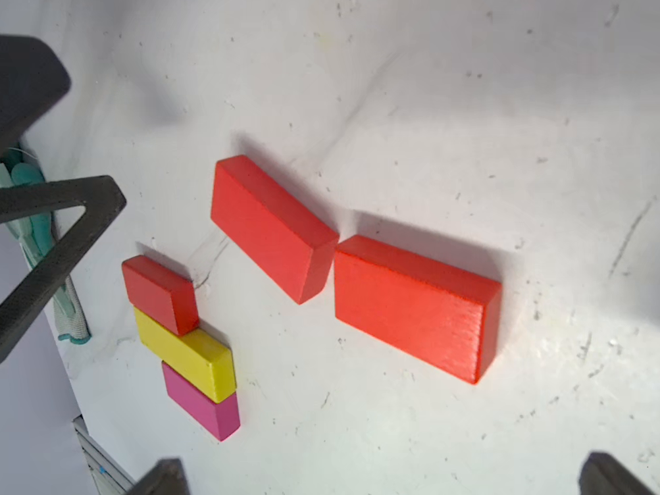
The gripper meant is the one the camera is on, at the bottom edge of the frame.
For the fingertips to be even with the magenta block near (218, 416), the arm must advance 12.8 cm.
Measured left/right from the fingertips, the longer yellow block near (201, 359) sits 10.5 cm left.
I can touch the red block near (420, 304) with my fingertips by moving 1.2 cm right, 0.5 cm up and 5.4 cm forward.
Measured sideways from the fingers, the position of the magenta block near (218, 416) is 9.8 cm left.
